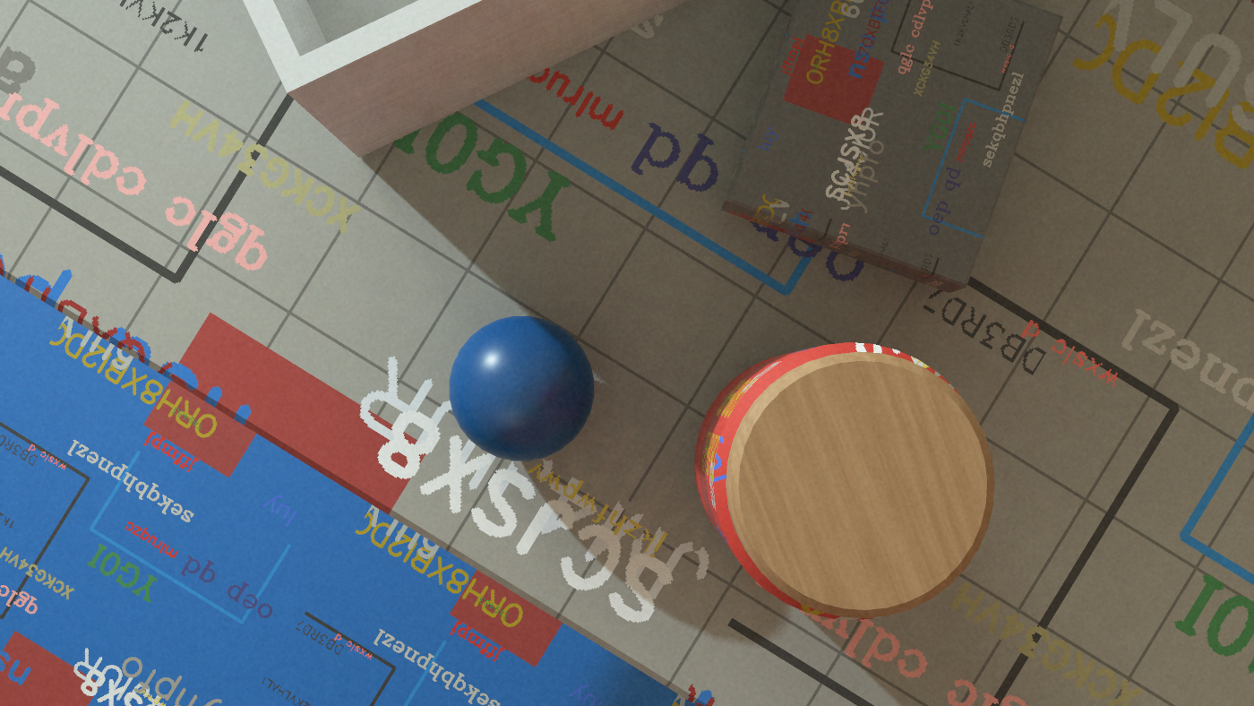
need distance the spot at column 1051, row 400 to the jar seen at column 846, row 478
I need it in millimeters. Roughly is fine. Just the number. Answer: 154
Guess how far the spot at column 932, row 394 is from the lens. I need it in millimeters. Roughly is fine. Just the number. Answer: 420
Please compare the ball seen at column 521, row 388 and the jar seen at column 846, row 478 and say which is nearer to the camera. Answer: jar
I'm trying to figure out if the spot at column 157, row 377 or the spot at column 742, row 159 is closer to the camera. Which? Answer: spot at column 742, row 159
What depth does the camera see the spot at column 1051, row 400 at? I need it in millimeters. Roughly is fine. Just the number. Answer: 554
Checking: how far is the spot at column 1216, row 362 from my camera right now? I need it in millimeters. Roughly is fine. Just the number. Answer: 555
